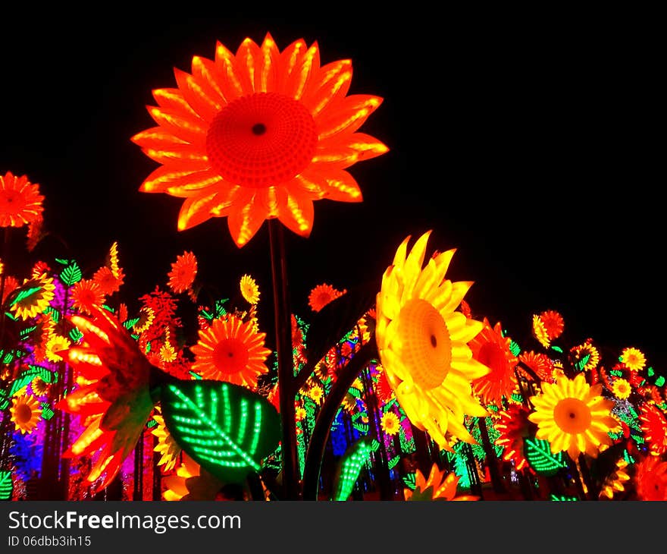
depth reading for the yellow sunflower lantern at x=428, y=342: 6 feet
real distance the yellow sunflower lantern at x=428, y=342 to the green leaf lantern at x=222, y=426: 2 feet
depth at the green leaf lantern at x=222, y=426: 5 feet
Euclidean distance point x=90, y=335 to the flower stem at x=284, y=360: 2 feet
